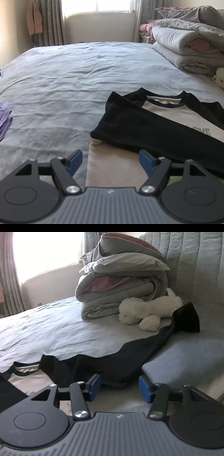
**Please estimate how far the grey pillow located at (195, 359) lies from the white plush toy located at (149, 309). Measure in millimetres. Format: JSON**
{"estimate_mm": 344}

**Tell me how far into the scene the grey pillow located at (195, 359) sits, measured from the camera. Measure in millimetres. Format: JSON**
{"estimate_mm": 175}

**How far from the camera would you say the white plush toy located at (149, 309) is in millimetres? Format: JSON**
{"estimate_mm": 479}

